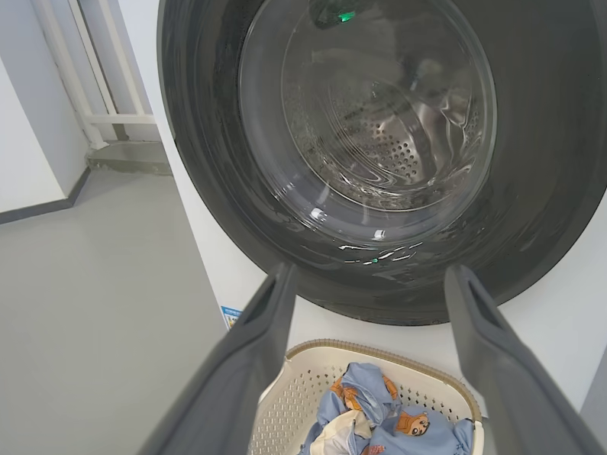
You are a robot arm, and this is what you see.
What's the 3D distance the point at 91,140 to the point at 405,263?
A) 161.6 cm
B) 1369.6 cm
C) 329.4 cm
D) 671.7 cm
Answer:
A) 161.6 cm
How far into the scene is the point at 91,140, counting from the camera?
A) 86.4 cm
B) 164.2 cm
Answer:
B) 164.2 cm
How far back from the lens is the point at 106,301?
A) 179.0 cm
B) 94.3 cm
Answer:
B) 94.3 cm
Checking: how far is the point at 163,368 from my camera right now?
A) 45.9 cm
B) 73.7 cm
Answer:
B) 73.7 cm
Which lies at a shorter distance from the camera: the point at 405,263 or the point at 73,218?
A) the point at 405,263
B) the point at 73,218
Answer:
A) the point at 405,263
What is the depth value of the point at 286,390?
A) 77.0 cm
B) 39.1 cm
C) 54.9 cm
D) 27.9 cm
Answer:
C) 54.9 cm
